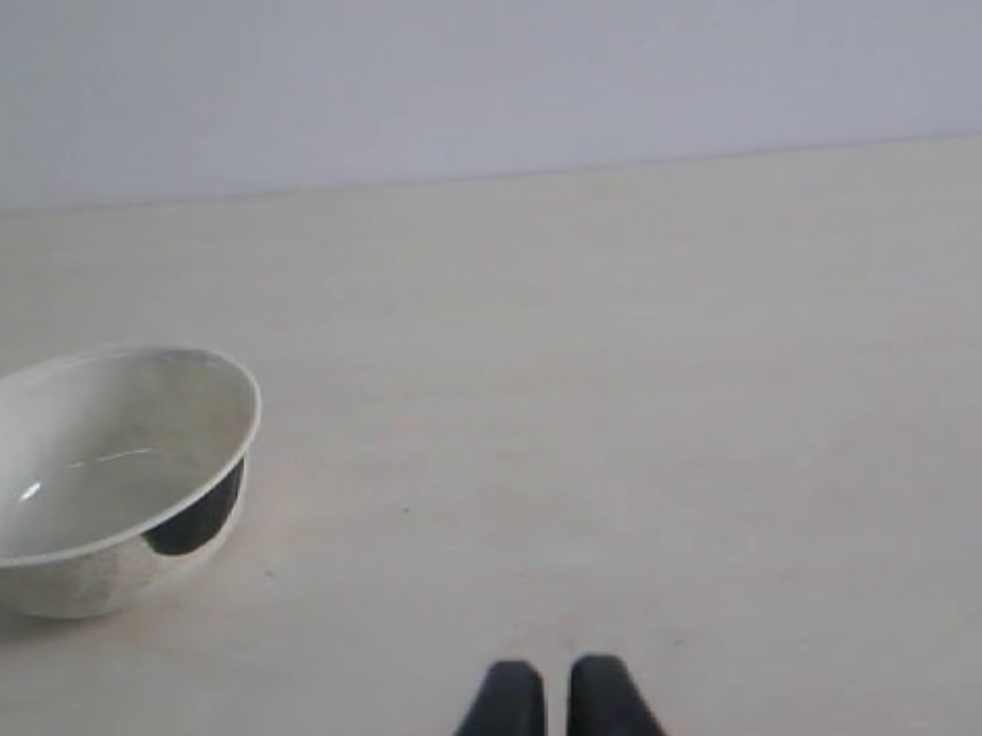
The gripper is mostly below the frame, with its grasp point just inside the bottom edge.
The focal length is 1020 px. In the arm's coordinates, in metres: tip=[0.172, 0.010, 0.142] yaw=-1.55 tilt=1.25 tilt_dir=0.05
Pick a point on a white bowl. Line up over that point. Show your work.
White bowl: pixel (78, 480)
Spot straight below the gripper: below the image
Offset right in the image ≈ -0.200 m
Offset up in the image ≈ 0.243 m
Image right, in the arm's axes = (cos(yaw), sin(yaw)) = (cos(-1.55), sin(-1.55)) = (0.021, -1.000)
Image up, in the arm's axes = (-sin(yaw), cos(yaw)) = (1.000, 0.021)
Move = offset right · image right + offset up · image up = -0.200 · (0.021, -1.000) + 0.243 · (1.000, 0.021) = (0.239, 0.205) m
New position = tip + move = (0.172, 0.010) + (0.239, 0.205) = (0.411, 0.215) m
Distance to move = √(0.239² + 0.205²) = 0.315 m
Lined up already (within 0.02 m)? 0.315 ≥ 0.02, so no
